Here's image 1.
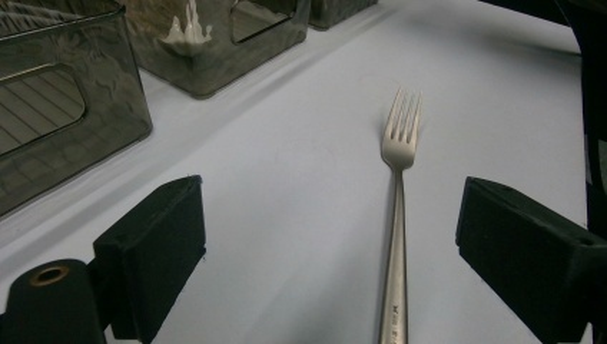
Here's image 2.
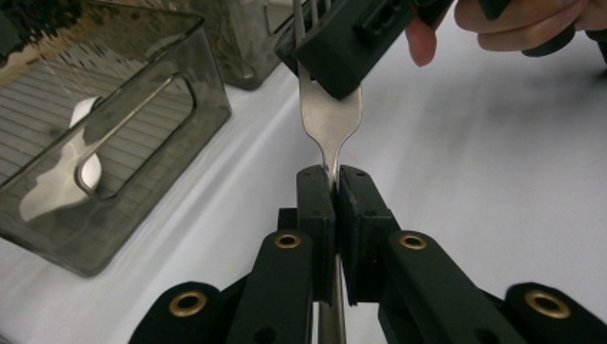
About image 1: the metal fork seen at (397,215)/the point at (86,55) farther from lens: metal fork seen at (397,215)
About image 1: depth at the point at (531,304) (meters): 0.070
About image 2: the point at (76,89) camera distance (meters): 0.287
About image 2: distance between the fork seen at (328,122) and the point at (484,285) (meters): 0.123
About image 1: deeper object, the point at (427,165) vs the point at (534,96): point at (534,96)
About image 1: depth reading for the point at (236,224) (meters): 0.167
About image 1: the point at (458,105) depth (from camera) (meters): 0.276
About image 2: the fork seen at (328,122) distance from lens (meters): 0.109
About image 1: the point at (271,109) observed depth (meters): 0.237
